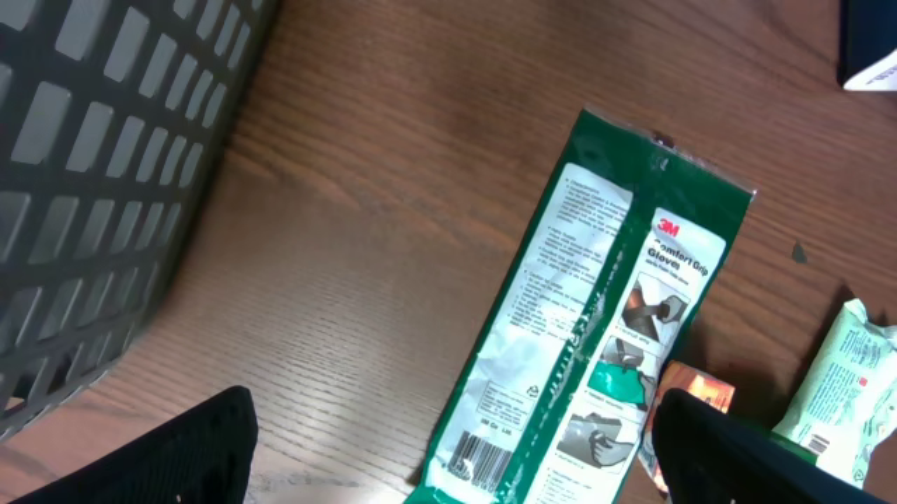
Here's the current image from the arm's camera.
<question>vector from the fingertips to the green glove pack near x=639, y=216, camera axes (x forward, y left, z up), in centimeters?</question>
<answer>(21.7, -13.0, 5.9)</answer>
